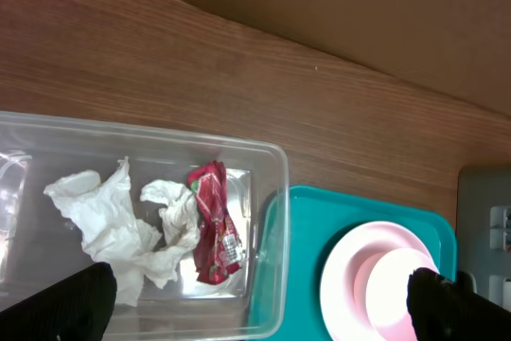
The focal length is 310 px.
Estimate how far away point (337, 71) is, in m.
0.475
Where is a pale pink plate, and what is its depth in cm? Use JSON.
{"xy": [377, 237], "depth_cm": 42.9}
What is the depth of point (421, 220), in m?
0.470
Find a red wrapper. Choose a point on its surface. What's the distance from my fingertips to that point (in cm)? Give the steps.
Where the fingertips would meet: at (260, 280), depth: about 9.5 cm
Red wrapper: at (217, 254), depth: about 34.2 cm
Forward = object depth - fingertip depth = 34.2 - 9.5 = 24.7 cm
Right of the fingertips: about -5.1 cm
Down from the fingertips: about 5.8 cm
Total distance = sqrt(forward^2 + right^2 + down^2) = sqrt(24.7^2 + (-5.1)^2 + 5.8^2) = 25.9 cm
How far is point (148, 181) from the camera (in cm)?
35.9
